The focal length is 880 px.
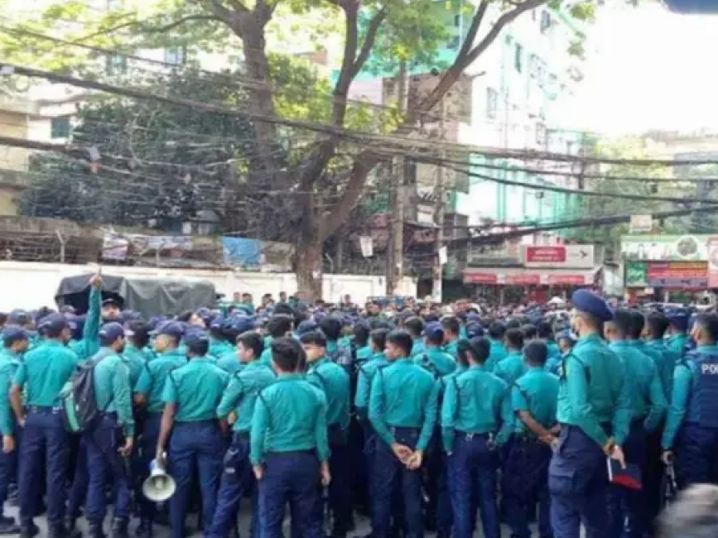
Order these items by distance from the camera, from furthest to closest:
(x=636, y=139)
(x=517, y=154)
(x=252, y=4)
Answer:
1. (x=636, y=139)
2. (x=252, y=4)
3. (x=517, y=154)

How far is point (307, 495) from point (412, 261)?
82.7 feet

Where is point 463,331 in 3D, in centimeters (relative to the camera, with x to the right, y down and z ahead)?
(116, 70, 982)

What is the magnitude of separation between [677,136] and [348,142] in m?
45.4

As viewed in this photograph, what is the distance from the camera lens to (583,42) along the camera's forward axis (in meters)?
20.5

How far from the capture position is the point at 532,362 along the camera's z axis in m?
6.87

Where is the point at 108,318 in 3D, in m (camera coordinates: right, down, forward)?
(-3.06, 0.60, 10.88)

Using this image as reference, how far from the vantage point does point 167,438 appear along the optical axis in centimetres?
702

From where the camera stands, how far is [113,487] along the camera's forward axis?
7.40 meters

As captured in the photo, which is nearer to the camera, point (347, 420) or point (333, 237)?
point (347, 420)

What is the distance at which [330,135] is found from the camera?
1710 centimetres

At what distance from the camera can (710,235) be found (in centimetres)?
3702

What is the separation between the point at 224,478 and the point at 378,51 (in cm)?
1616

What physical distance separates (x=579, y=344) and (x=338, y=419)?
2375 millimetres

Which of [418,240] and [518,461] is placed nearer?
[518,461]

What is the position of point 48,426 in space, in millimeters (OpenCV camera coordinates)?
(-2525, 1284, 7278)

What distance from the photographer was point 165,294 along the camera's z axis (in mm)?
17204

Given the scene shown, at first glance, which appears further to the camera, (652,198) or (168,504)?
(652,198)

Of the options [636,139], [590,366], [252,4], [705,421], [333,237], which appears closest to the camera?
[590,366]

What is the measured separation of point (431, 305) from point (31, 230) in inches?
455

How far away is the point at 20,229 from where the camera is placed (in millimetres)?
22989

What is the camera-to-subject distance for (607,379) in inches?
227

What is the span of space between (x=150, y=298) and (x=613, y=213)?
2864cm
